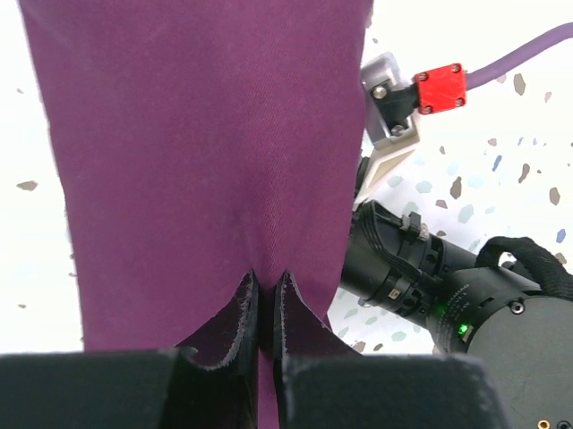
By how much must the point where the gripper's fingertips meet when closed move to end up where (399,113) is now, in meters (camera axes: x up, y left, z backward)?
(0.072, -0.057, -0.011)

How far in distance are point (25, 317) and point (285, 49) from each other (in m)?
0.276

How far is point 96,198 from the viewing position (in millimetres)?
211

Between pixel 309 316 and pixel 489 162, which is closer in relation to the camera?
pixel 309 316

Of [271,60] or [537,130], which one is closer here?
[271,60]

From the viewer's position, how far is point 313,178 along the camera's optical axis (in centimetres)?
13.6

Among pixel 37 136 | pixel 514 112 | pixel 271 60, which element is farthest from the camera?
pixel 514 112

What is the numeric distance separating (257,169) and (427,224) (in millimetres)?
237

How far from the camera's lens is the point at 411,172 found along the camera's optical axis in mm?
303

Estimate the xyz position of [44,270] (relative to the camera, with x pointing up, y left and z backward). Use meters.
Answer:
(-0.039, 0.183, -0.254)

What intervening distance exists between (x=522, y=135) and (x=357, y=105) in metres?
0.261

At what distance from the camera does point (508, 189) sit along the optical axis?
330 mm

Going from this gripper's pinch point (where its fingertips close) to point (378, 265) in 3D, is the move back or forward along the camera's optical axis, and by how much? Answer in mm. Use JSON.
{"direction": "forward", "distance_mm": 52}

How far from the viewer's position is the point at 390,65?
0.154 meters

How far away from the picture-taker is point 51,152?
22.4cm

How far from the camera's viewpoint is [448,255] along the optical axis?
20.5cm

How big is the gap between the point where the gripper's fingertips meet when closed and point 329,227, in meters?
0.032

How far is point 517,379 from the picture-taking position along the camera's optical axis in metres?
0.132

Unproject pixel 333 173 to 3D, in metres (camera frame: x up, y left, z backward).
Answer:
(0.018, -0.017, -0.143)

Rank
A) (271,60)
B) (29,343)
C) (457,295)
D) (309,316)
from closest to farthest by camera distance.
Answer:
(309,316) → (271,60) → (457,295) → (29,343)

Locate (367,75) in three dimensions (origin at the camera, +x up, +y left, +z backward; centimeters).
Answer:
(6.5, -3.4, -15.8)

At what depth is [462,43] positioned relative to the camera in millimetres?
285

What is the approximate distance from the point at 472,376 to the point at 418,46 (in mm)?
300

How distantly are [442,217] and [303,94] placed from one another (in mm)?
241

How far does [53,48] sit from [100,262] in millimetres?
128

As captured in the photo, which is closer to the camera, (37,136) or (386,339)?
(37,136)

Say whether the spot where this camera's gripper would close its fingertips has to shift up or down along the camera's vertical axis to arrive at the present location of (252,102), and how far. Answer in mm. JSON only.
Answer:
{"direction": "up", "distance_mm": 66}
